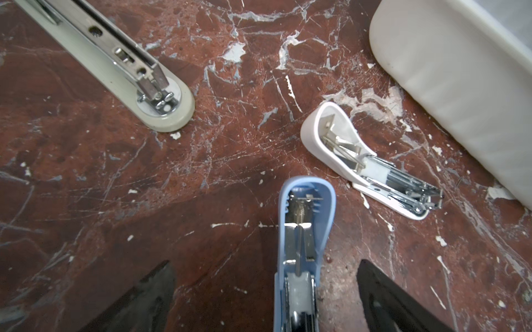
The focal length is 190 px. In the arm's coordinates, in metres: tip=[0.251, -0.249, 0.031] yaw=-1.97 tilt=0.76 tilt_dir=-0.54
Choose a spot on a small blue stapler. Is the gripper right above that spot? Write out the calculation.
Small blue stapler: at (305, 230)
Spot straight below the gripper: (258, 263)
Error right in the picture ~ 0.022 m
Error up in the picture ~ 0.019 m
Picture right, in the arm's axes = (cos(yaw), sin(yaw)) = (cos(-1.97), sin(-1.97)) = (-0.389, -0.921)
Picture up, in the arm's axes = (-sin(yaw), cos(yaw)) = (0.921, -0.389)
Move = error right * picture right + error up * picture up = 0.022 * (-0.389, -0.921) + 0.019 * (0.921, -0.389) = (0.009, -0.028) m
Target = tip + move = (0.251, -0.249) + (0.009, -0.028) = (0.260, -0.277) m
Distance to move = sqrt(0.009**2 + (-0.028)**2) = 0.029 m
Lined up (within 0.02 m)? 0.029 >= 0.02, so no
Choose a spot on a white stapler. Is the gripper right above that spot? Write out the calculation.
White stapler: at (366, 166)
Spot straight below the gripper: (258, 263)
Error right in the picture ~ 0.070 m
Error up in the picture ~ 0.056 m
Picture right, in the arm's axes = (cos(yaw), sin(yaw)) = (cos(-1.97), sin(-1.97)) = (-0.389, -0.921)
Picture up, in the arm's axes = (-sin(yaw), cos(yaw)) = (0.921, -0.389)
Move = error right * picture right + error up * picture up = 0.070 * (-0.389, -0.921) + 0.056 * (0.921, -0.389) = (0.024, -0.086) m
Target = tip + move = (0.251, -0.249) + (0.024, -0.086) = (0.275, -0.335) m
Distance to move = sqrt(0.024**2 + (-0.086)**2) = 0.089 m
Lined up (within 0.02 m)? 0.089 >= 0.02, so no
